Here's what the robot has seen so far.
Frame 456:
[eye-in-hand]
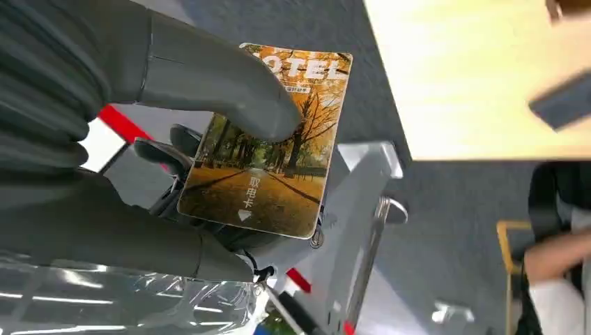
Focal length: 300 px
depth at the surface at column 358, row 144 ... 1.79 m
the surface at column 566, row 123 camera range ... 0.41 m
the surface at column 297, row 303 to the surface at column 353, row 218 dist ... 0.49 m
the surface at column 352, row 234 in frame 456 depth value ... 1.46 m
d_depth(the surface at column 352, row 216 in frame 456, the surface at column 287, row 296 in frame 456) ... 0.22 m
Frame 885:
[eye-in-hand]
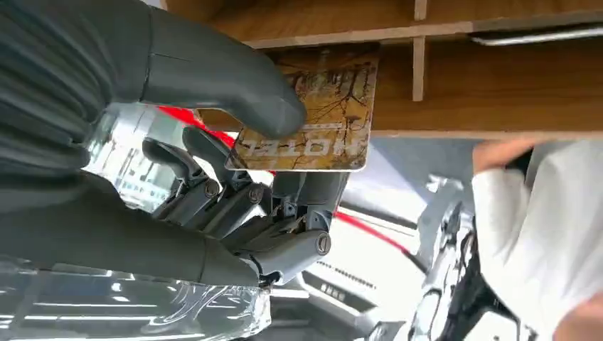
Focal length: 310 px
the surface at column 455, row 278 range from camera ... 1.69 m
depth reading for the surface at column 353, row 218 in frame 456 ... 1.49 m
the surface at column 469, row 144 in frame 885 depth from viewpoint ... 2.39 m
